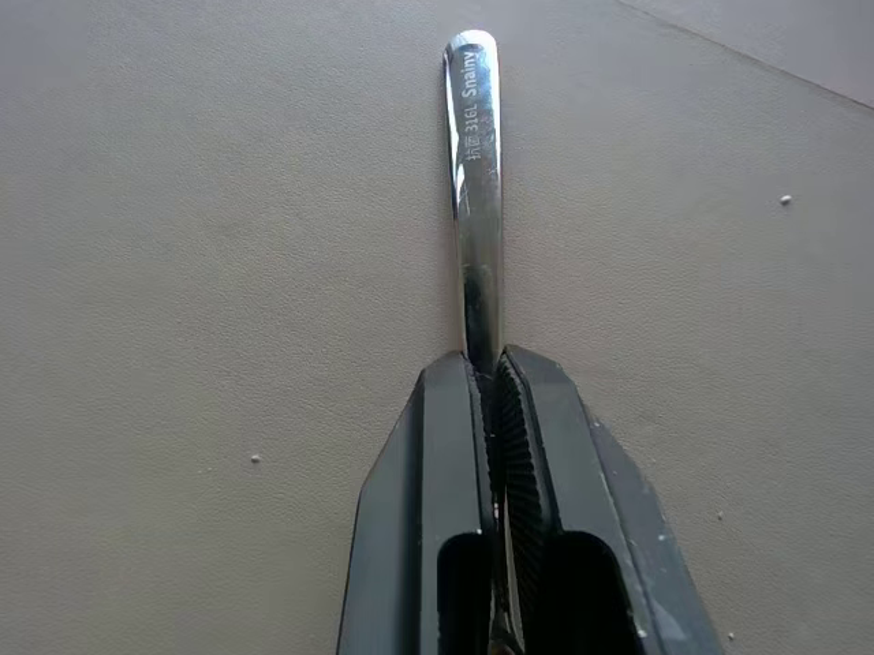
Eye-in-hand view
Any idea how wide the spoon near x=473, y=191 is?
1.0cm
